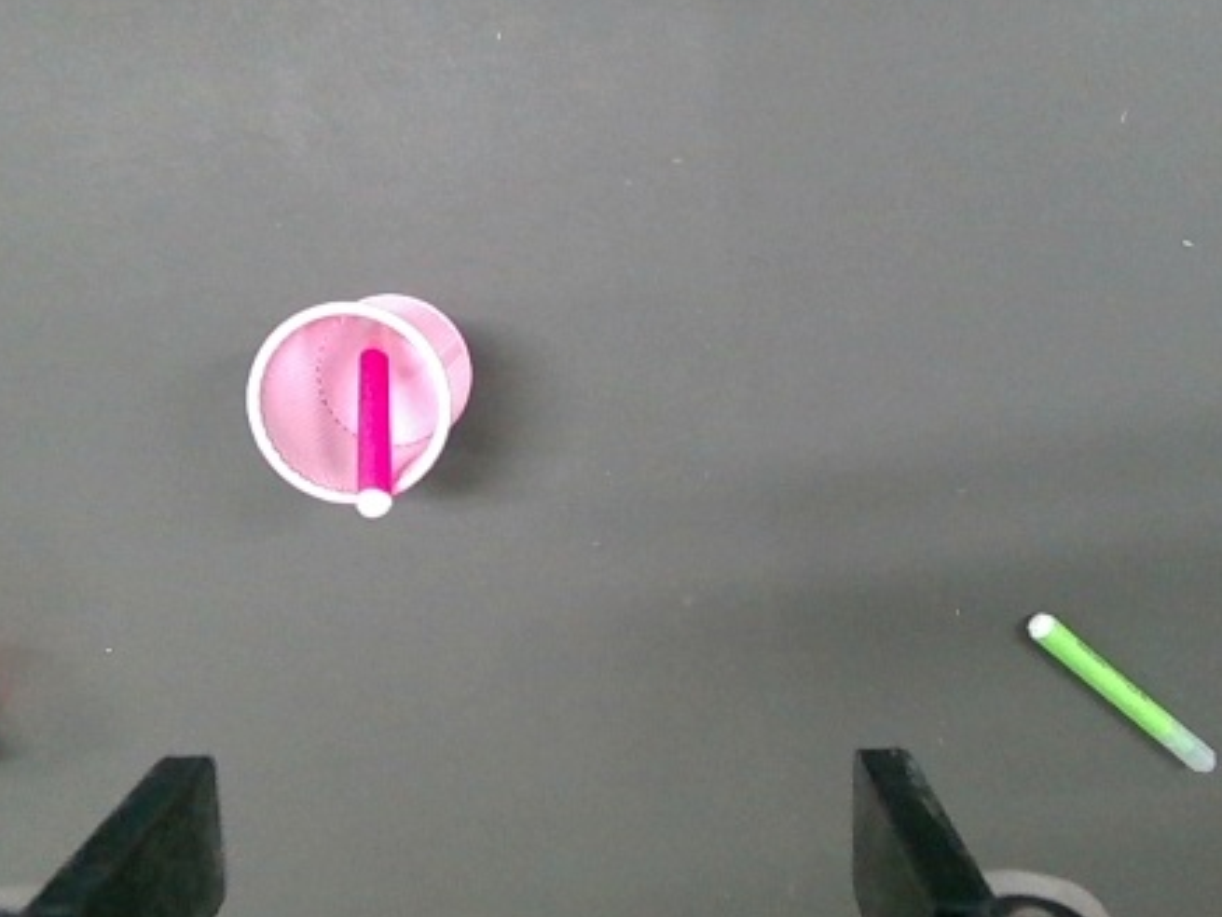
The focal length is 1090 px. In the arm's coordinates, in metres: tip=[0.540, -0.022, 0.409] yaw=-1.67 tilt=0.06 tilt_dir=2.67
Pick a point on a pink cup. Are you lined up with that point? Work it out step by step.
Pink cup: pixel (300, 406)
Spot straight below the gripper: (609, 416)
Gap right in the image ≈ -0.147 m
Gap up in the image ≈ 0.015 m
Image right, in the arm's axes = (cos(yaw), sin(yaw)) = (cos(-1.67), sin(-1.67)) = (-0.099, -0.995)
Image up, in the arm's axes = (-sin(yaw), cos(yaw)) = (0.995, -0.099)
Move = gap right * image right + gap up * image up = -0.147 * (-0.099, -0.995) + 0.015 * (0.995, -0.099) = (0.029, 0.145) m
Goal = tip + move = (0.540, -0.022) + (0.029, 0.145) = (0.569, 0.123) m
Distance to move = sqrt(0.029^2 + 0.145^2) = 0.148 m
Lined up (within 0.02 m)? 0.148 >= 0.02, so no
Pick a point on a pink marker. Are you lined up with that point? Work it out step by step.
Pink marker: pixel (373, 429)
Spot straight below the gripper: (609, 416)
Gap right in the image ≈ -0.103 m
Gap up in the image ≈ 0.010 m
Image right, in the arm's axes = (cos(yaw), sin(yaw)) = (cos(-1.67), sin(-1.67)) = (-0.099, -0.995)
Image up, in the arm's axes = (-sin(yaw), cos(yaw)) = (0.995, -0.099)
Move = gap right * image right + gap up * image up = -0.103 * (-0.099, -0.995) + 0.010 * (0.995, -0.099) = (0.020, 0.101) m
Goal = tip + move = (0.540, -0.022) + (0.020, 0.101) = (0.560, 0.079) m
Distance to move = sqrt(0.020^2 + 0.101^2) = 0.103 m
Lined up (within 0.02 m)? 0.103 >= 0.02, so no
